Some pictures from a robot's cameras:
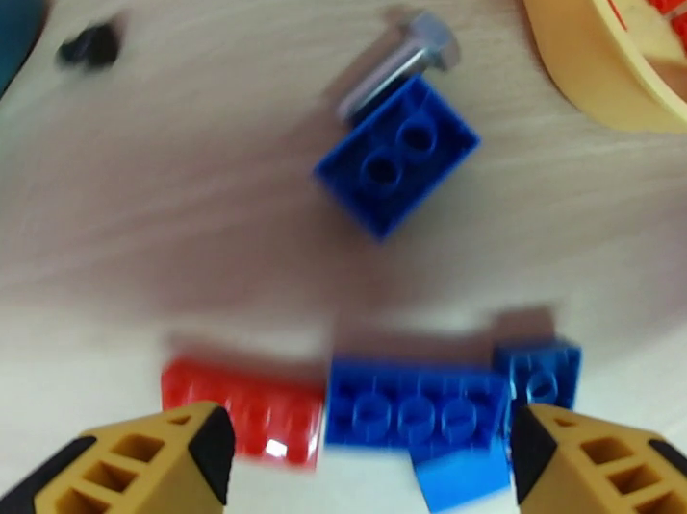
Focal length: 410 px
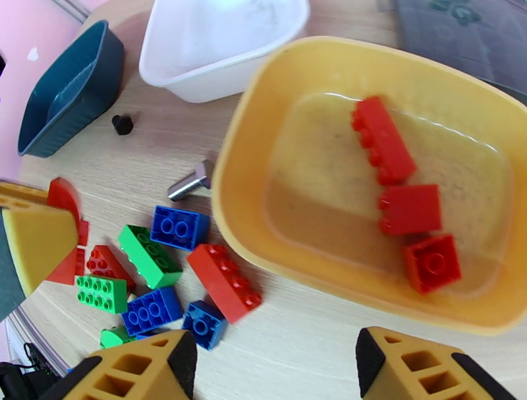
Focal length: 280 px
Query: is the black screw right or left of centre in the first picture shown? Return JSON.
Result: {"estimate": "left"}
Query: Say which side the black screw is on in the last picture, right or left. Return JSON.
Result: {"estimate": "left"}
